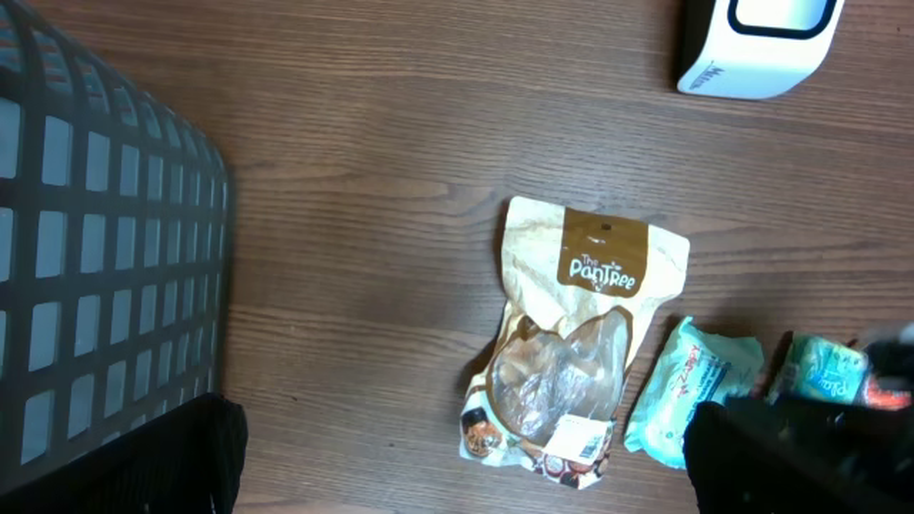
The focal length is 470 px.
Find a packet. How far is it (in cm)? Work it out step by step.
Pixel: (591, 264)
Edges: (544, 474), (603, 215)
Apparent span = √((603 - 544)² + (474 - 215)²) = 266 px
Actual span ≈ 21.2 cm
Depth = focal length × actual span / apparent span = 470 × 21.2 / 266 = 37.5 cm
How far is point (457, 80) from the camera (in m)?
0.39
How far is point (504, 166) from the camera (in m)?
0.39
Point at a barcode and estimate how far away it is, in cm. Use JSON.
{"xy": [589, 454], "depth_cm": 37.4}
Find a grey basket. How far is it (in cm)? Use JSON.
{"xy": [116, 230], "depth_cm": 21.9}
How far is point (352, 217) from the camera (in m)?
0.39
